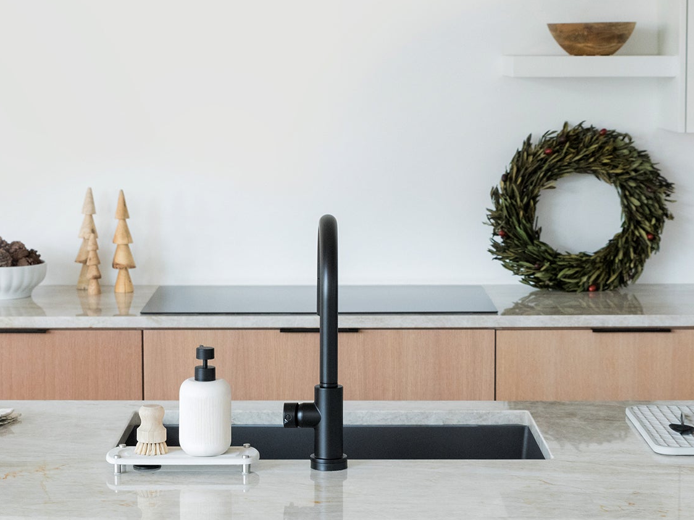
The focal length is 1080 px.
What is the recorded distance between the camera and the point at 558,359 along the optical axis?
3.21 meters

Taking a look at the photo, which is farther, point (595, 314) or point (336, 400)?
point (595, 314)

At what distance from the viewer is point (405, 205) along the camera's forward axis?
3.77m

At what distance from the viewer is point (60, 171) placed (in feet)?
12.4

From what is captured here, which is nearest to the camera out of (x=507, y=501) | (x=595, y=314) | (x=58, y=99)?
(x=507, y=501)

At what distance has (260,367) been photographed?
3254mm

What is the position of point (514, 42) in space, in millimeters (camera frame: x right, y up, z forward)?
(573, 743, 3675)

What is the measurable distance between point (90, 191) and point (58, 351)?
637 mm

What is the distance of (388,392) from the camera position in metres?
3.27

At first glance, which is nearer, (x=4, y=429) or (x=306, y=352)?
(x=4, y=429)

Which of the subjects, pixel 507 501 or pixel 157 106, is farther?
pixel 157 106

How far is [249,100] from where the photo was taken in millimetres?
3739

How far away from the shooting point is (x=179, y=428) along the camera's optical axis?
1782 millimetres

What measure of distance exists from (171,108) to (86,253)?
572 millimetres

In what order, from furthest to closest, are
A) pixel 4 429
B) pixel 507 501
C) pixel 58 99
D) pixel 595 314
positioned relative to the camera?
pixel 58 99 → pixel 595 314 → pixel 4 429 → pixel 507 501

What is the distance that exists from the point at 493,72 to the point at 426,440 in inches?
74.9

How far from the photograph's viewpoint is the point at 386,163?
148 inches

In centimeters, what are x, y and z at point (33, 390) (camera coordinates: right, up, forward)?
(-93, -39, 327)

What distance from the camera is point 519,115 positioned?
3.71 m

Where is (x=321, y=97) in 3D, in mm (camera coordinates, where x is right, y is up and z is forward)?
(-87, 559, 3733)

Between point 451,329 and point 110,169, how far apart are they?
4.45 ft

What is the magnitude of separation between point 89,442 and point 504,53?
2.26 meters

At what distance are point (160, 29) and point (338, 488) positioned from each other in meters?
2.42
